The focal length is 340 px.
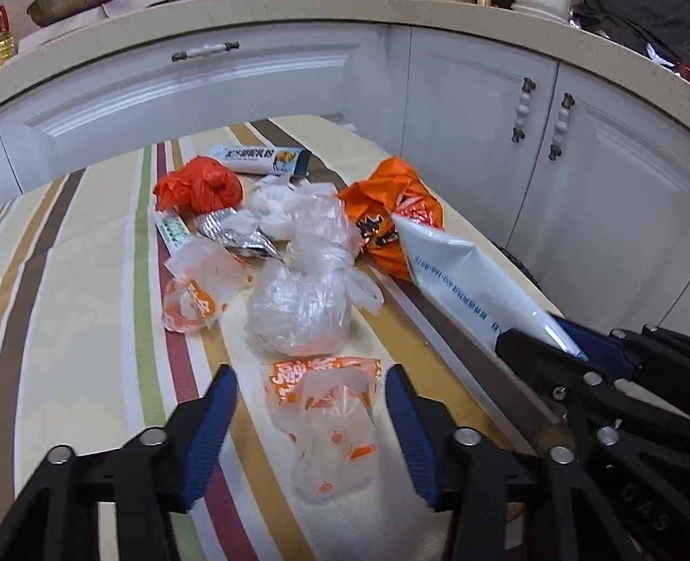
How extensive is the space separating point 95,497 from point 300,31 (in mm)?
698

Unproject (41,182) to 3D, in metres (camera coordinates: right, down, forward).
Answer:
(-0.524, -0.179, 0.386)

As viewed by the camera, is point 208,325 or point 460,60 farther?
point 460,60

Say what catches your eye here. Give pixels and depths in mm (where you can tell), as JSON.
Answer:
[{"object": "small white tube", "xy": [257, 155], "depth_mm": 291}, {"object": "red bag", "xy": [198, 185], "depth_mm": 225}, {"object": "foil wrapper", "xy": [236, 236], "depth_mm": 212}, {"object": "knotted clear bag", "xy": [301, 301]}, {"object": "orange bag", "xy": [393, 209]}, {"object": "striped tablecloth", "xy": [40, 329], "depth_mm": 160}]

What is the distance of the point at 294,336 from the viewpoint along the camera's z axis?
0.15 meters

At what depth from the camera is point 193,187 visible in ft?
0.74

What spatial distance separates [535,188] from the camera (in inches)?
20.29

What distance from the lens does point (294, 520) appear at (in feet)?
0.35

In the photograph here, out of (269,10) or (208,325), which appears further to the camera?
(269,10)

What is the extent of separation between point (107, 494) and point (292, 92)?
689mm

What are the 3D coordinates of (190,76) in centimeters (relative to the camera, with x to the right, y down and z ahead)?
(-25.7, -35.7, 45.6)

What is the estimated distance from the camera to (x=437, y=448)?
0.08 m

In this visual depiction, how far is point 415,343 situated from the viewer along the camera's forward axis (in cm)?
17.5

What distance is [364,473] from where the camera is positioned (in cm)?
12.4

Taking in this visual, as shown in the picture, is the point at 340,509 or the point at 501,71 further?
the point at 501,71

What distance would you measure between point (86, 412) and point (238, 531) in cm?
10.3

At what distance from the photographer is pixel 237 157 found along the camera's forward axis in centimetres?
30.0

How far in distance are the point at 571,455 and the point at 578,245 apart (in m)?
0.55
